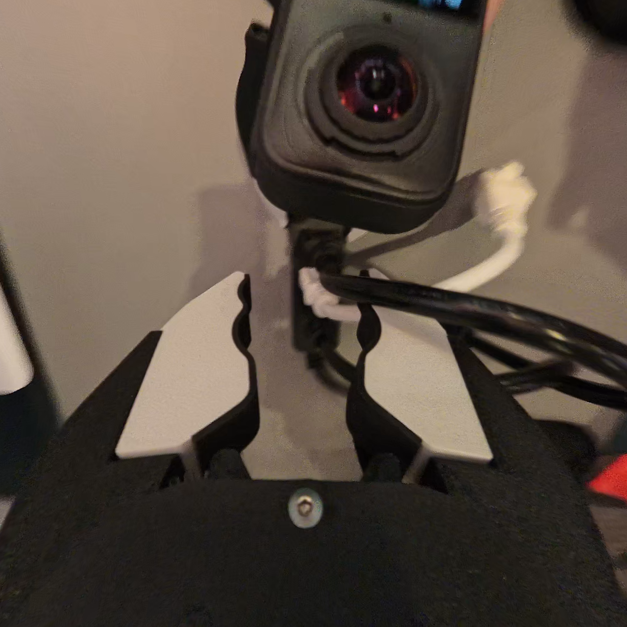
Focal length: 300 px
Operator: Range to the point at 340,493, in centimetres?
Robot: It's roughly 5.4 centimetres from the lens.
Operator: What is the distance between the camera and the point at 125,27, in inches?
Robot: Roughly 6.8 inches from the viewpoint.
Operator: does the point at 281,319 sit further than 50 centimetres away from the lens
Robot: no
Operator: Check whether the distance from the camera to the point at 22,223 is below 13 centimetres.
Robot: no
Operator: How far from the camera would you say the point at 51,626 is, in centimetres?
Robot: 4.0 centimetres or so.
